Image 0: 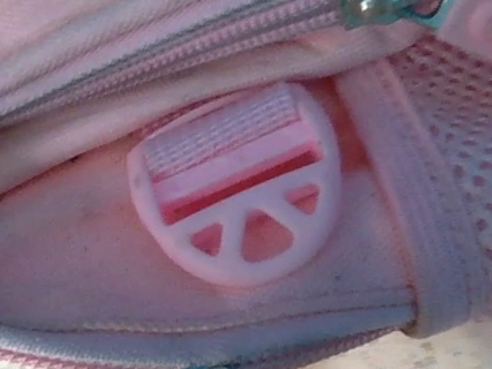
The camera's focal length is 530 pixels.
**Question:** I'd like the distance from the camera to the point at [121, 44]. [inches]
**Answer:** The point at [121, 44] sits about 3.6 inches away.

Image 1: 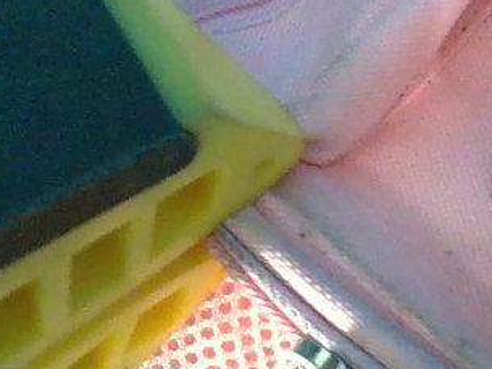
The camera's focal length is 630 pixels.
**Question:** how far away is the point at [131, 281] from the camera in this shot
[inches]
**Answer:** 2.7 inches or so.

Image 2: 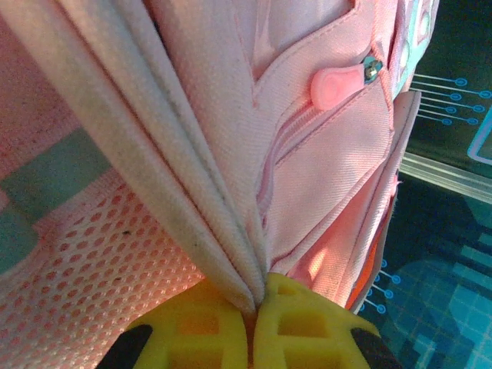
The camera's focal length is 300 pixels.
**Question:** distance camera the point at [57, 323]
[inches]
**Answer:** 2.7 inches from the camera.

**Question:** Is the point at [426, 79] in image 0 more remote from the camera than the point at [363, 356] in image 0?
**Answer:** no

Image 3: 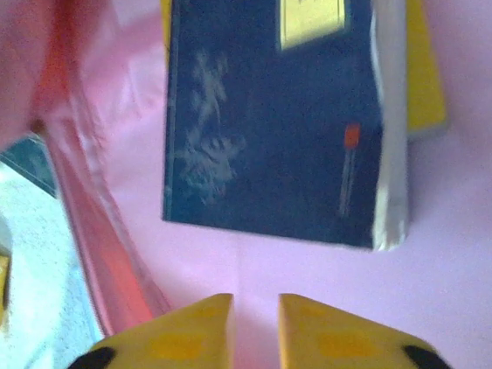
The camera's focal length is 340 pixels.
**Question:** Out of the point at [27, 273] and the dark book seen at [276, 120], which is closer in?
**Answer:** the dark book seen at [276, 120]

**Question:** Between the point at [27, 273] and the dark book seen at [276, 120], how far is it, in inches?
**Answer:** Straight line: 17.7 inches.

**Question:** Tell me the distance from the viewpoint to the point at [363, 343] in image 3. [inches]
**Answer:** 2.7 inches, roughly.

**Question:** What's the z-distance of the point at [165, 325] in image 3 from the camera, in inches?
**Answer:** Depth: 2.9 inches.

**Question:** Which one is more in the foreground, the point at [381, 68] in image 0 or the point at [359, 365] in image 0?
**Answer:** That would be the point at [381, 68] in image 0.

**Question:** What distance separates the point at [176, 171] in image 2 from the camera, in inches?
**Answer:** It's 2.4 inches away.

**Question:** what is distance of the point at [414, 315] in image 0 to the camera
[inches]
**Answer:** About 3.4 inches.

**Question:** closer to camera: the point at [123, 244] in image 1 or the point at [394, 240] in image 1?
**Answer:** Going with the point at [123, 244] in image 1.

